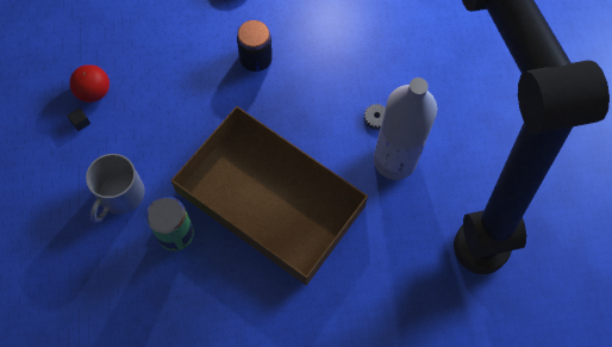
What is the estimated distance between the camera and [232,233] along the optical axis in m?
1.421

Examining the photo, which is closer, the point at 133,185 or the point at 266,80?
the point at 133,185

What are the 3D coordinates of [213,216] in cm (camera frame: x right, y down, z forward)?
(-17.0, 7.9, 140.9)

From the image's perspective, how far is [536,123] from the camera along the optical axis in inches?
36.48

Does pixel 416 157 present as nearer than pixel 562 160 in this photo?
Yes

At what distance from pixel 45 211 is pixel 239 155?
1.212 feet

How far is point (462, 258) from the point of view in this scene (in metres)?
1.374

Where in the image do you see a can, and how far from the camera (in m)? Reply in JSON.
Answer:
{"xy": [170, 223], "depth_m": 1.299}

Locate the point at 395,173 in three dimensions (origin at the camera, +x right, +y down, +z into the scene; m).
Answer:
(0.174, 0.000, 1.432)

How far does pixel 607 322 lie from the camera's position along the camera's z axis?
1363 mm

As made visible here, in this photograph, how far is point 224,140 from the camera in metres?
1.486

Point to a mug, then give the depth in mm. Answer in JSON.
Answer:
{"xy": [113, 181], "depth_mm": 1451}

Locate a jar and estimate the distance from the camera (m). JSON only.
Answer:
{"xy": [254, 45], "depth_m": 1.454}

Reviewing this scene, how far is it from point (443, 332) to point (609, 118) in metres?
0.582

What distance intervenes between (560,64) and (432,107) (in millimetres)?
335

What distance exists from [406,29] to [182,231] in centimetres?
65.0

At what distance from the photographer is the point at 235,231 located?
1399mm

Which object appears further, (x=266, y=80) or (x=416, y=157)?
(x=266, y=80)

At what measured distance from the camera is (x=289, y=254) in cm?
140.3

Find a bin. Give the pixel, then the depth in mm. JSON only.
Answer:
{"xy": [270, 194], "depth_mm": 1446}

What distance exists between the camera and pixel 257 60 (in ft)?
4.914
